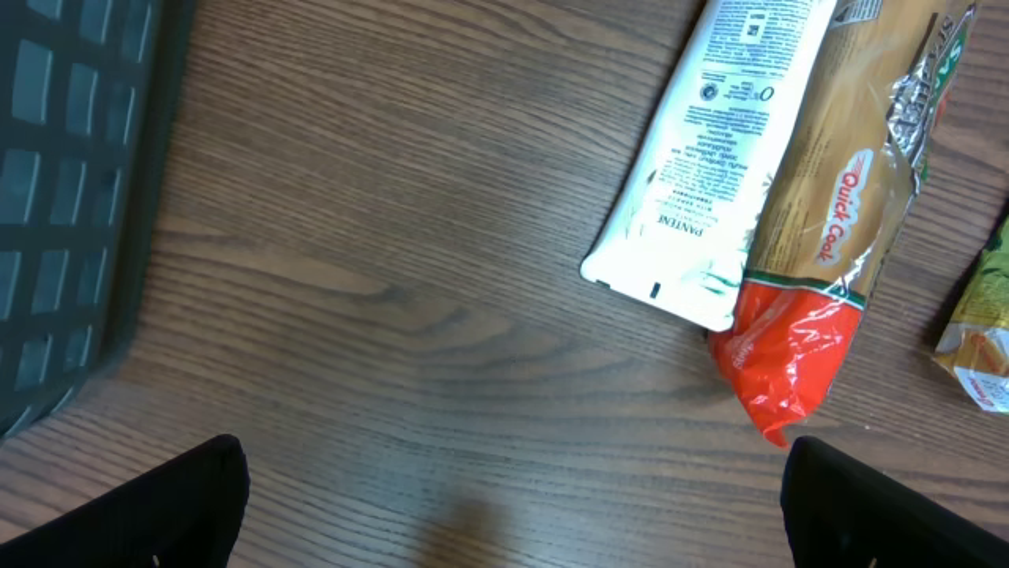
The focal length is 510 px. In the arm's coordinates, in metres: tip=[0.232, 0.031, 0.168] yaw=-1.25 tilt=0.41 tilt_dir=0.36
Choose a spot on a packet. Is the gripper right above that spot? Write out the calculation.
Packet: at (853, 174)
Where the gripper would land: (511, 333)
Gap right in the image ≈ 0.141 m
Gap up in the image ≈ 0.075 m
Image right, in the arm's axes = (cos(yaw), sin(yaw)) = (cos(-1.25), sin(-1.25)) = (0.315, -0.949)
Image up, in the arm's axes = (-sin(yaw), cos(yaw)) = (0.949, 0.315)
Move = gap right × image right + gap up × image up = 0.141 × (0.315, -0.949) + 0.075 × (0.949, 0.315) = (0.116, -0.110) m
New position = tip + move = (0.232, 0.031) + (0.116, -0.110) = (0.348, -0.079) m
Distance to move = √(0.116² + (-0.110)²) = 0.160 m
Lined up (within 0.02 m)? 0.160 ≥ 0.02, so no
